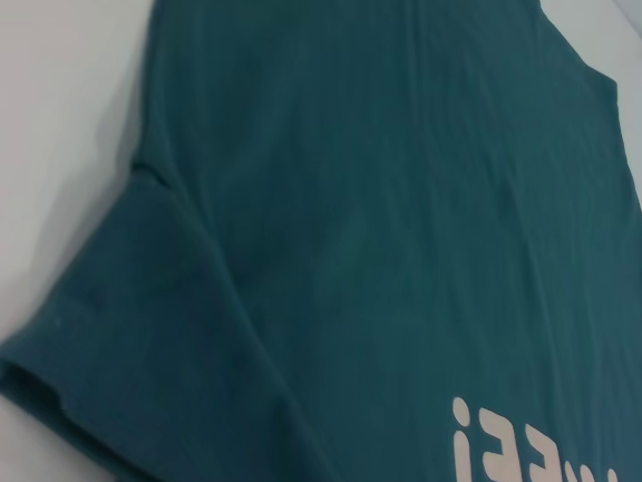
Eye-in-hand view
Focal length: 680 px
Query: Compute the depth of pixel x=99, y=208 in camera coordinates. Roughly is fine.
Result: About 21 cm
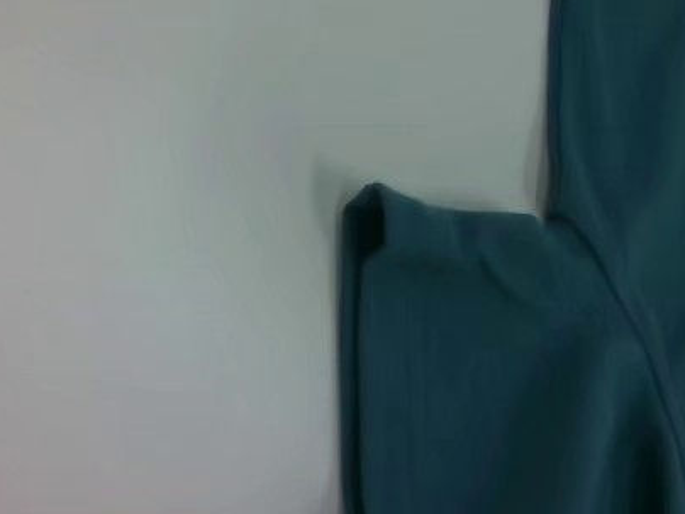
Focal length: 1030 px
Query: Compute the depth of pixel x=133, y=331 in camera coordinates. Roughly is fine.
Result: About 21 cm
